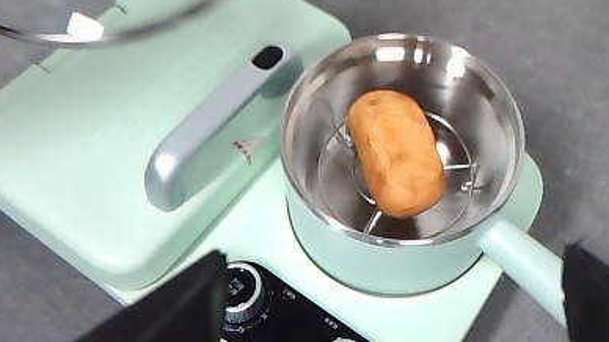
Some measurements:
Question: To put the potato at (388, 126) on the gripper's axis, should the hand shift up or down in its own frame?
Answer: It's down in the gripper's frame.

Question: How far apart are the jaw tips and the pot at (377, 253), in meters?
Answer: Around 0.30 m to the pot at (377, 253).

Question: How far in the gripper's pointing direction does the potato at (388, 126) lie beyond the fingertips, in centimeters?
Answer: Roughly 31 cm ahead of the tips.

